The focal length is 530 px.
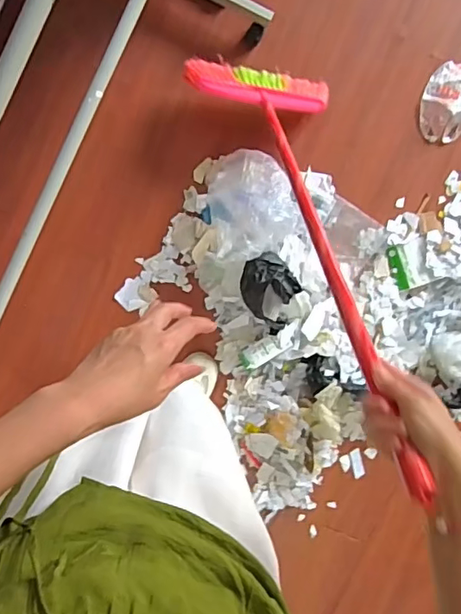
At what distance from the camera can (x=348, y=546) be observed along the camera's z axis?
4.432ft

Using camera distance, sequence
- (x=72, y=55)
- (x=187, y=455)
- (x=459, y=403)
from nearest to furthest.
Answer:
1. (x=187, y=455)
2. (x=72, y=55)
3. (x=459, y=403)

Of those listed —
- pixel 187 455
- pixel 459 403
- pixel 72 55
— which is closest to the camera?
pixel 187 455

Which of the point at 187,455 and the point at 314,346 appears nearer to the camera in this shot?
the point at 187,455

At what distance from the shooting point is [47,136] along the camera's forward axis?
123.0cm

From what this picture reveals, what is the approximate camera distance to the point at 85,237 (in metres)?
1.25

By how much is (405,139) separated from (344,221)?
245 millimetres

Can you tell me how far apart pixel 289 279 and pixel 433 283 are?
35.7 cm

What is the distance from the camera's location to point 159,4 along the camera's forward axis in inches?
47.22

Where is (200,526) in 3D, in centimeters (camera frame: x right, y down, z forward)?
(-2.8, 20.6, 49.7)

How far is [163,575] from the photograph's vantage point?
0.42 metres

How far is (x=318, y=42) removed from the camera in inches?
49.37

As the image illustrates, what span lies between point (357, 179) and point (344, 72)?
0.817ft

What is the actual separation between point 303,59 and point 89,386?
1096 mm

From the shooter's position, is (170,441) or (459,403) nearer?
(170,441)

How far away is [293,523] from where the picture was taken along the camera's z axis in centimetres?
134.3

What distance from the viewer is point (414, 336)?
1316 mm

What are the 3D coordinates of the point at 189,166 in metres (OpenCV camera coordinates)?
(-0.097, -0.331, 1.262)

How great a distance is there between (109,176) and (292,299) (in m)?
0.52

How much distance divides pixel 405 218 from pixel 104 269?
73.8 centimetres

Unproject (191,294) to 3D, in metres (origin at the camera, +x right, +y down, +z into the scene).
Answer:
(-0.094, -0.030, 1.283)

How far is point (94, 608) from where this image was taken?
1.144ft

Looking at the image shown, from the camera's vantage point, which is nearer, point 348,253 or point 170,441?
point 170,441
